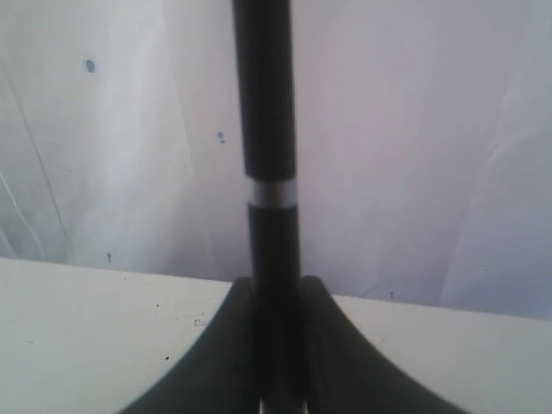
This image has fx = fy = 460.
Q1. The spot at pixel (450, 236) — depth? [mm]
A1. 419 millimeters.

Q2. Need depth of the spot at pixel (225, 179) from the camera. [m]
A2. 0.398 meters.

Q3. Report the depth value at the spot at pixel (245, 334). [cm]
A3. 9.1 centimeters.

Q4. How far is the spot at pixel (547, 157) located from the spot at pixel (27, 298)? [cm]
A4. 41.2 centimeters.

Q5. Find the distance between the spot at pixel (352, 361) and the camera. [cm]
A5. 7.9 centimeters.

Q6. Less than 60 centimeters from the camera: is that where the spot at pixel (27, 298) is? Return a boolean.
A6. True

